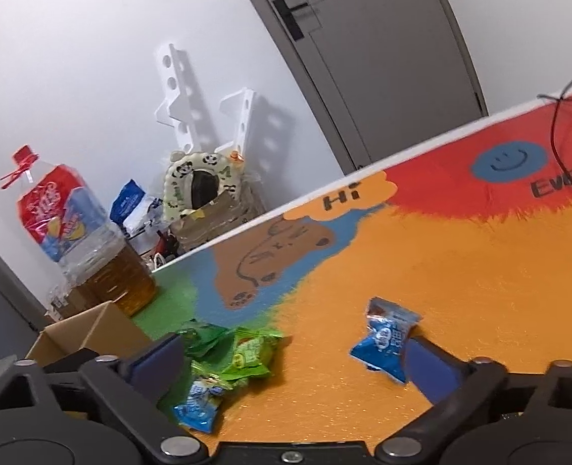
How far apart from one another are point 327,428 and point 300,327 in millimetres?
111

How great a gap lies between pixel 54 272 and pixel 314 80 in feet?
7.295

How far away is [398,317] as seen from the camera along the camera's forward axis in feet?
0.840

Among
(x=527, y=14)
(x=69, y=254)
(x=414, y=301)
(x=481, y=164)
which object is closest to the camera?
(x=414, y=301)

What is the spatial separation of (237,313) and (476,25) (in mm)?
1610

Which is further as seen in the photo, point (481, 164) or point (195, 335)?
point (481, 164)

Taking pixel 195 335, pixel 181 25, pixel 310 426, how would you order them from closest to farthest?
pixel 310 426
pixel 195 335
pixel 181 25

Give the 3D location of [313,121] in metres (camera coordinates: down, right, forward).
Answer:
(-0.557, 0.133, 1.833)

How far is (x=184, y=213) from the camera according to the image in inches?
68.32

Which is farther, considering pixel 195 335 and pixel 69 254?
pixel 69 254

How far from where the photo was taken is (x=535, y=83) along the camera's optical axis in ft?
3.541

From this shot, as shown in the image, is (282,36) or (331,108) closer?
(282,36)

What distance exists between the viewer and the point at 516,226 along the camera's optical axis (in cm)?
28.4

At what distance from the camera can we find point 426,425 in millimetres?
62

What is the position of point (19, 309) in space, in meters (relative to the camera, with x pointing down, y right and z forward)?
(0.564, -2.042, 2.320)

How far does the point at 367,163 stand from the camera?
1921 mm

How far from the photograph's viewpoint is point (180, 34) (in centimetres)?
161.0

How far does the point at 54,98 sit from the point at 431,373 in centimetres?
229.8

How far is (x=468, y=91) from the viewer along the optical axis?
5.512 ft

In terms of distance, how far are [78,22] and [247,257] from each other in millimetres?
1885

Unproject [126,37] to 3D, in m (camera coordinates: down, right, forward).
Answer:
(-0.993, -0.810, 1.610)

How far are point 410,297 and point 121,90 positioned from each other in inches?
75.85

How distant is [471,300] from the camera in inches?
9.96
